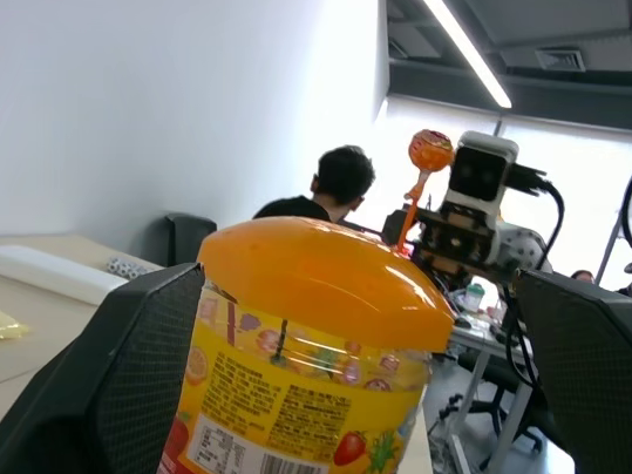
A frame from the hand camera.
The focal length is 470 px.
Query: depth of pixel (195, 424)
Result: 19.8 centimeters
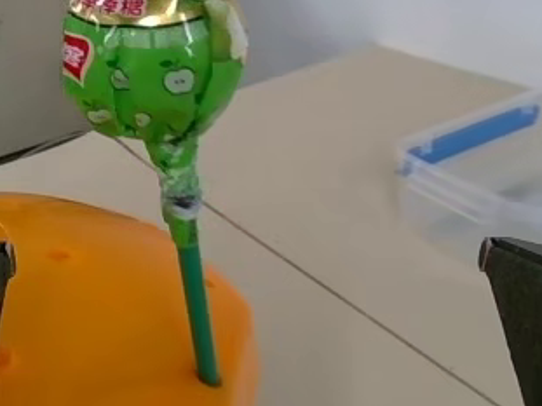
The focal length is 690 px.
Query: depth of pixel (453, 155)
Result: 54.0 centimeters
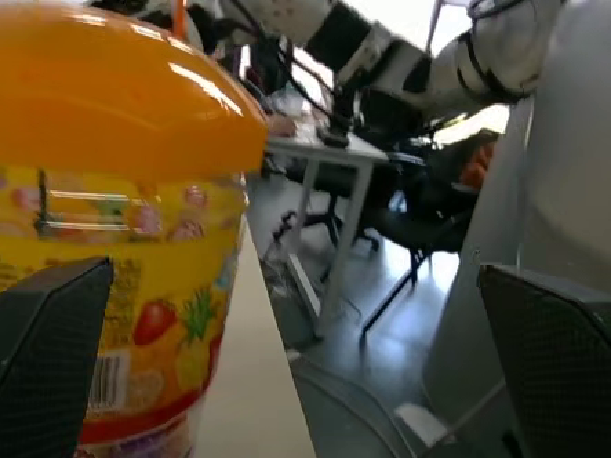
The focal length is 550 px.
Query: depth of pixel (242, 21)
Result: 46.5 centimeters
